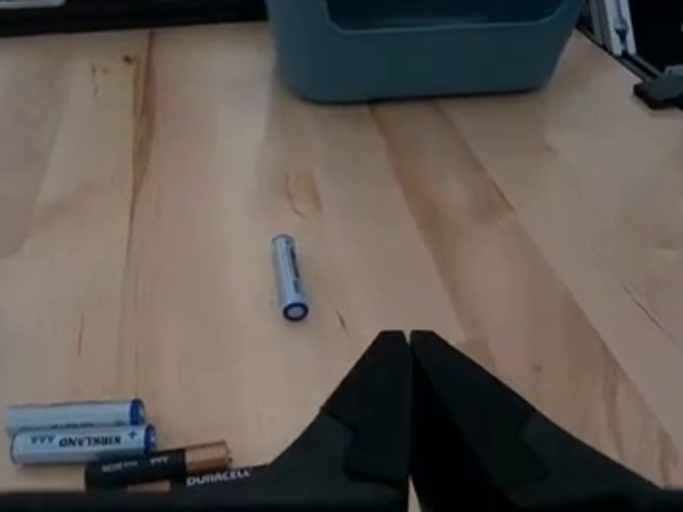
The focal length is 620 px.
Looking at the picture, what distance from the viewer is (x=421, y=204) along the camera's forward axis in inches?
12.19

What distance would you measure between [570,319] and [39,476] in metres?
0.20

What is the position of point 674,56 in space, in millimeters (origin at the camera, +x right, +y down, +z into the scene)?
(313, -188, 577)

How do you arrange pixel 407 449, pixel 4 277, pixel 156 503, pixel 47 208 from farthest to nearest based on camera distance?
pixel 47 208, pixel 4 277, pixel 407 449, pixel 156 503

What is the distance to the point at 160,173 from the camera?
327 millimetres

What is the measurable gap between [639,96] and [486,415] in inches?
15.39

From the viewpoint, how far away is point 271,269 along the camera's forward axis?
271 millimetres

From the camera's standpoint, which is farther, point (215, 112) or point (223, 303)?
point (215, 112)

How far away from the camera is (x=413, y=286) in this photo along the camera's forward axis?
264 millimetres

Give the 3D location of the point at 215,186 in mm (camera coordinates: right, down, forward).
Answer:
(-64, -35, 318)

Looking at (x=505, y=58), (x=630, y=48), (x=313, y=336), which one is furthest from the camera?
(x=630, y=48)

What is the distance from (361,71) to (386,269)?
0.15 meters

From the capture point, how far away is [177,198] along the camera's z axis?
31.0cm

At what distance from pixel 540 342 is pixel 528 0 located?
0.975 ft

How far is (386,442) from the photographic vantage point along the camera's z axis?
6.6cm

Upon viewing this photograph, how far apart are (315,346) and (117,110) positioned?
228 millimetres

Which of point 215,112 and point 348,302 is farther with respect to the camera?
point 215,112

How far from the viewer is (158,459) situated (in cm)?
19.0

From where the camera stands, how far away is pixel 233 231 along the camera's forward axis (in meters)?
0.29

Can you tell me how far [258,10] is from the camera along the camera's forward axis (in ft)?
1.61

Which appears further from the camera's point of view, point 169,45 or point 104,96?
point 169,45

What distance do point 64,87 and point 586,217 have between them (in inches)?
12.93

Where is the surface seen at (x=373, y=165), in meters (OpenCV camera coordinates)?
(0.017, -0.049, 0.336)
